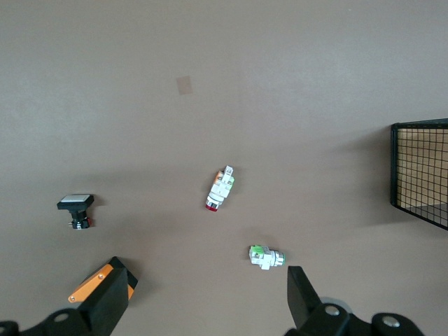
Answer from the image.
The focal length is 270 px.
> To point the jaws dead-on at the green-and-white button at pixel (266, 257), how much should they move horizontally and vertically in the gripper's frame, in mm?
You'd move 82 mm right and 121 mm down.
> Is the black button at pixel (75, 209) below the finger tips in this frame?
No.
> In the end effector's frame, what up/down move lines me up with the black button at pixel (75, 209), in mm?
Move 30 mm down.
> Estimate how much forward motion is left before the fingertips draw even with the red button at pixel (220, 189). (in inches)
Around 11.9 in to go.
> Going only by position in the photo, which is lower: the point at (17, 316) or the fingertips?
In the photo, the point at (17, 316) appears lower than the fingertips.
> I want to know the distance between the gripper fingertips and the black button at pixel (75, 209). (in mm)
The gap is 387 mm.
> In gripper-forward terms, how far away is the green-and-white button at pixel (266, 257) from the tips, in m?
Looks like 0.314 m.
